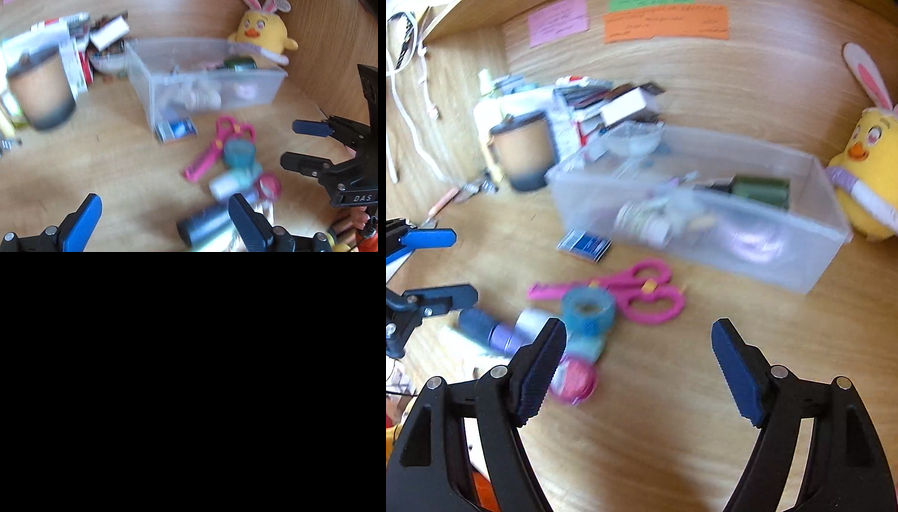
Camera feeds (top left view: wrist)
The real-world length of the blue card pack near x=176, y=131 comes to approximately 5.4 cm.
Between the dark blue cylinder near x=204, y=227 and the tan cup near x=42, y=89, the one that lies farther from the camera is the tan cup.
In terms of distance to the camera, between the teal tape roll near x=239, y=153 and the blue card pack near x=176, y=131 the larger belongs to the blue card pack.
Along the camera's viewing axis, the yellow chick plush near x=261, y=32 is 28.7 cm out.
